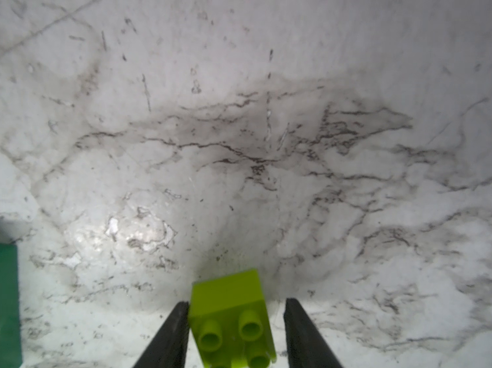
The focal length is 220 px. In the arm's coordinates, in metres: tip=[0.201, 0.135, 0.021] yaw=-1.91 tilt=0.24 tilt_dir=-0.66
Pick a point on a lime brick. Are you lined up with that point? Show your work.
Lime brick: pixel (229, 324)
Spot straight below the gripper: (237, 316)
Gap right in the picture ≈ -0.004 m
Gap up in the picture ≈ 0.005 m (as if seen from straight overhead; perspective puts the point's pixel below the landing spot)
Picture right, in the arm's axes = (cos(yaw), sin(yaw)) = (cos(-1.91), sin(-1.91)) = (-0.333, -0.943)
Picture up, in the arm's axes = (-sin(yaw), cos(yaw)) = (0.943, -0.333)
Move = gap right × picture right + gap up × picture up = -0.004 × (-0.333, -0.943) + 0.005 × (0.943, -0.333) = (0.006, 0.002) m
Target = tip + move = (0.201, 0.135) + (0.006, 0.002) = (0.207, 0.137) m
Distance to move = √(0.006² + 0.002²) = 0.006 m
Lined up (within 0.02 m)? 0.006 < 0.02, so yes
